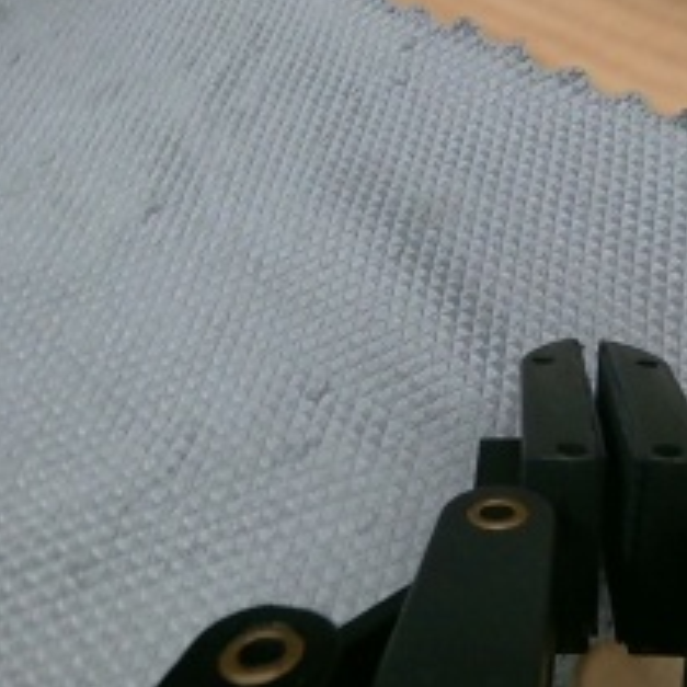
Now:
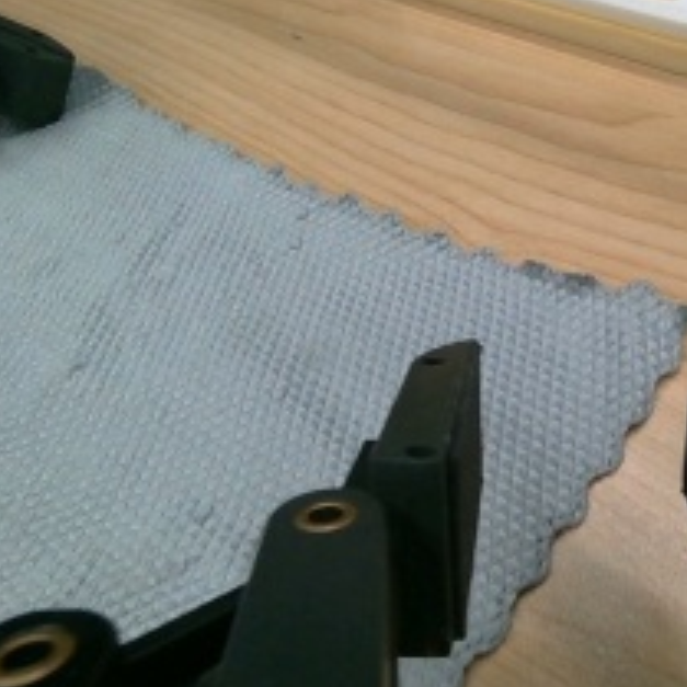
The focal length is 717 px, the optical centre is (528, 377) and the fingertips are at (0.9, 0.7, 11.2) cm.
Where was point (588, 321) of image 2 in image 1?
out of view
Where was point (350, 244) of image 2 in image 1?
[466, 82]
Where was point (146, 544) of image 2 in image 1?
[253, 419]
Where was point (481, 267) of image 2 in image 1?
[627, 116]
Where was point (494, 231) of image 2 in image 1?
[628, 78]
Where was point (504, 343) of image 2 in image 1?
[660, 208]
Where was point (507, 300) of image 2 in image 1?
[661, 158]
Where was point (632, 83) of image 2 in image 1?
out of view
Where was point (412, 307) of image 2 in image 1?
[546, 160]
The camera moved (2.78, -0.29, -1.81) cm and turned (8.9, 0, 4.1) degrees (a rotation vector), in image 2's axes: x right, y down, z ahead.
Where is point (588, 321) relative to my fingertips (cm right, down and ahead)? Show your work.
In image 1: out of view, so can't triangulate
Depth by eye ≈ 16.2 cm
Right of the camera = (x − centre x) × depth / focal length = (588 − 528) × 16.2 / 717 = 1.4 cm
Down from the camera = (y − centre y) × depth / focal length = (321 − 377) × 16.2 / 717 = -1.3 cm
Offset = (right, down, depth) − fingertips = (1.4, -1.3, 16.2) − (0.9, 0.7, 11.2) = (0.5, -2.0, 5.0) cm
Between the fingers? no
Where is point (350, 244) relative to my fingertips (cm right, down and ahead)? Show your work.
In image 1: (466, 82)
Lens distortion: small
Corrected for the turn = (466, 82) rotated by (-8.9, 0, -4.1) degrees = (453, 210)
Parallax in x = 453 − 350 = 103 px
Pixels from centre = 453 − 528 = -75 px
Depth = (focal length × move right − pixels from centre × move ahead) / parallax = (717 × 2.78 − (-75) × (-1.81)) / 103 = (1993.26 − 135.75) / 103 = 1857.51 / 103 = 18.0 cm
Right of the camera = (x − centre x) × depth / focal length = (350 − 528) × 18.0 / 717 = -4.5 cm
Down from the camera = (y − centre y) × depth / focal length = (244 − 377) × 18.0 / 717 = -3.3 cm
Offset = (right, down, depth) − fingertips = (-4.5, -3.3, 18.0) − (0.9, 0.7, 11.2) = (-5.4, -4.0, 6.8) cm
Between the fingers? no
